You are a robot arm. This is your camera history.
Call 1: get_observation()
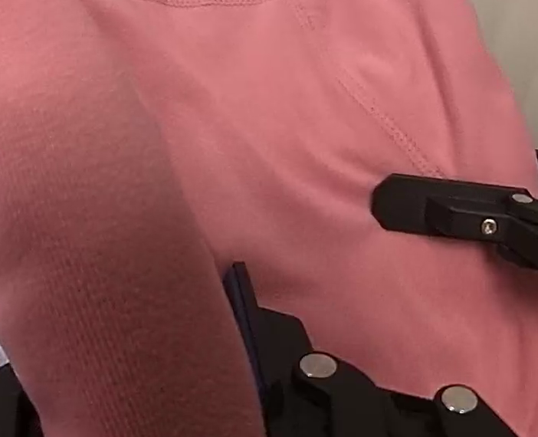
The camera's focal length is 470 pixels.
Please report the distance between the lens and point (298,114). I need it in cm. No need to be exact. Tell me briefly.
Along the camera's viewing axis, point (298,114) is 14 centimetres out.
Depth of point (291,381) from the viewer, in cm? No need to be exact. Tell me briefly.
Point (291,381) has a depth from the camera of 8 centimetres.
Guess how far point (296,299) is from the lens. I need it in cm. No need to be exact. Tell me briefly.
Along the camera's viewing axis, point (296,299) is 13 centimetres out.
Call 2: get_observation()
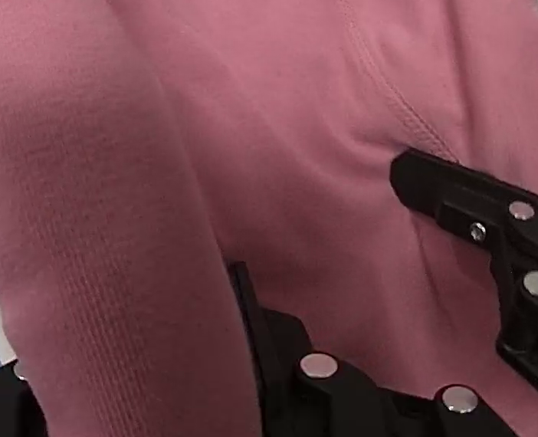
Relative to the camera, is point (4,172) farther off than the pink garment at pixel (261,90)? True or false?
False
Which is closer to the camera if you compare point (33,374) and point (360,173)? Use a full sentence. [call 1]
Of point (33,374) and point (360,173), the lower depth value goes to point (33,374).
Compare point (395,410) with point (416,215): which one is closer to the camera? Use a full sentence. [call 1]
When point (395,410) and point (416,215) are compared by distance to the camera, the closer is point (395,410).
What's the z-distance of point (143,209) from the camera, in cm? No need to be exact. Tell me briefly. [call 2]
The depth of point (143,209) is 7 centimetres.
